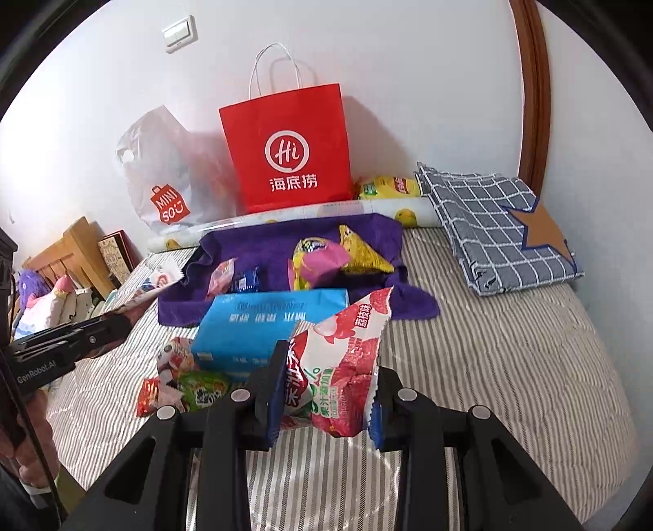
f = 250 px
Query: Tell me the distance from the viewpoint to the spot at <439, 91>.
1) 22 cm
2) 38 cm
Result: 2
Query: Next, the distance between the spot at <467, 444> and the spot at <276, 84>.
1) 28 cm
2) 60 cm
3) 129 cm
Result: 2
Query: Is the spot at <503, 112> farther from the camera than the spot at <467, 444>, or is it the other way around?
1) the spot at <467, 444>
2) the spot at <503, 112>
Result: 2
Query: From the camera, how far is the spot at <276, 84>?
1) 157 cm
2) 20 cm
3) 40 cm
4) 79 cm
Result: 3
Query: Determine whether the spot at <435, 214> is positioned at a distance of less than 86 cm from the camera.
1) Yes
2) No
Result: 1
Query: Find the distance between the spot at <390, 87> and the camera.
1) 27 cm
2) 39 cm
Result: 2
